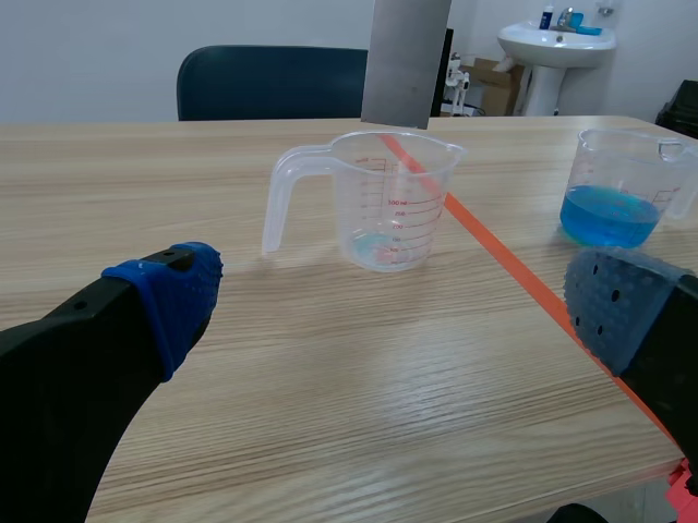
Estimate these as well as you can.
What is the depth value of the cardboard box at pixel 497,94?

98.8 inches.

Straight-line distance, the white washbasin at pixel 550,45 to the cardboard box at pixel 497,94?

16.5 inches.

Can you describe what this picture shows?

A robot gripper with blue-covered fingertips is over a light wooden table holding two clear plastic measuring jugs with blue liquid, with a chair and a sink in the background.

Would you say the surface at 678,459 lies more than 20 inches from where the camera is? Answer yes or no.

No.

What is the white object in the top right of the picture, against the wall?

A pedestal sink

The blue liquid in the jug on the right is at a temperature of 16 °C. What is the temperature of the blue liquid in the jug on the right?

The blue liquid in the jug on the right is at 16 °C.

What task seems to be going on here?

Handling or pouring blue liquid

